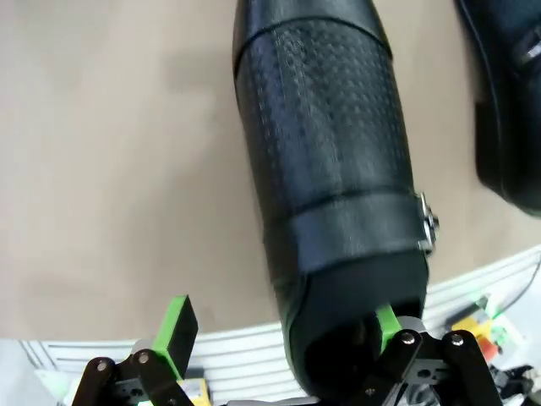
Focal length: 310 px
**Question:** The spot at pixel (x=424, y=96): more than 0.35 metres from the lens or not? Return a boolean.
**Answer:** False

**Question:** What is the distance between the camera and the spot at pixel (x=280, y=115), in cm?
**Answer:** The depth is 11.7 centimetres.

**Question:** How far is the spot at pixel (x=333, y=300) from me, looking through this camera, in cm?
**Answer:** Close to 10.2 centimetres.

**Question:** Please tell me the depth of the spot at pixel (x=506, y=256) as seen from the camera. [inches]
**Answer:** I'd estimate 9.9 inches.

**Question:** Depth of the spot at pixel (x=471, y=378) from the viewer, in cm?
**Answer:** Roughly 7.3 centimetres.

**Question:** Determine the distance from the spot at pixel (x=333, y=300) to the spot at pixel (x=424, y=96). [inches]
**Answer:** ~6.0 inches

